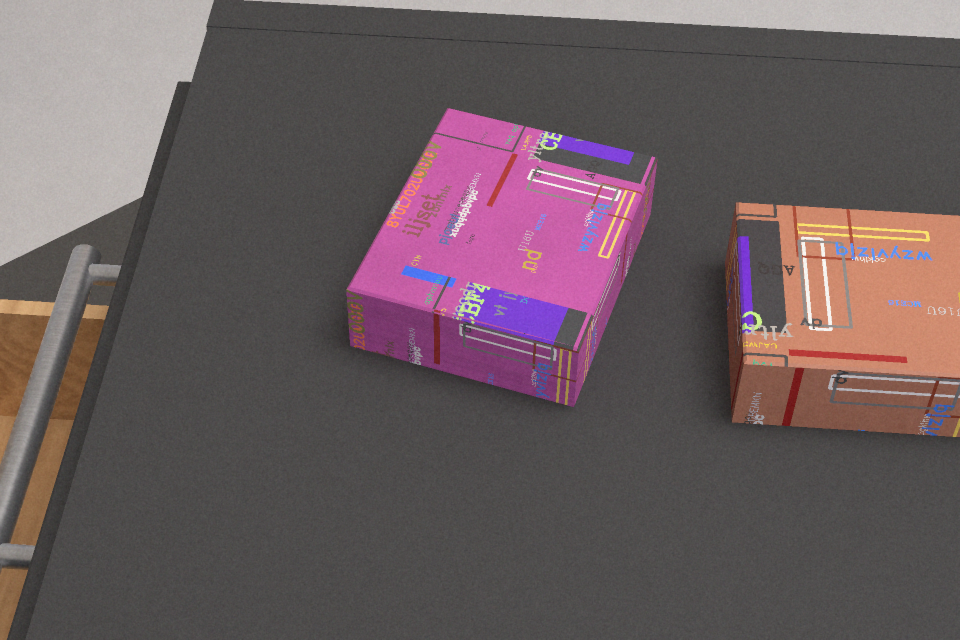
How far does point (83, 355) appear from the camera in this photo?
713 mm

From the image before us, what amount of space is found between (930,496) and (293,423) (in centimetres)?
18.4

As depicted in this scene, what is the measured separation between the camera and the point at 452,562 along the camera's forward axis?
0.44 metres

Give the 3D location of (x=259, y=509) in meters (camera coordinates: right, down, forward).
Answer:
(-0.062, 0.053, 0.450)

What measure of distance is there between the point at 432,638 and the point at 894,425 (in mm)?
150

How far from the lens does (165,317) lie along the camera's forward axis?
0.50 metres

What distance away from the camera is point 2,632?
672 millimetres

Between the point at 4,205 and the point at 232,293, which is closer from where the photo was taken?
the point at 232,293

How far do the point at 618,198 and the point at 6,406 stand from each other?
1.205ft

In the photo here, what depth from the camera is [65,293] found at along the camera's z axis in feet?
1.92

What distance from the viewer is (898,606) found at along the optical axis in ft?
1.42

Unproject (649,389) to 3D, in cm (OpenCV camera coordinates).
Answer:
(5.1, 2.1, 48.2)

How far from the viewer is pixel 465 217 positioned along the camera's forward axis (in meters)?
0.49

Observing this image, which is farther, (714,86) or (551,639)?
(714,86)

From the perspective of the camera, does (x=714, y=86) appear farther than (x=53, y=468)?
No

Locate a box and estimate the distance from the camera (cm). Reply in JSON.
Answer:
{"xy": [503, 256], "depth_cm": 48.1}

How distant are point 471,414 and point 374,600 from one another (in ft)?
0.23

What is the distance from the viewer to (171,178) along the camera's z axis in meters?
0.54
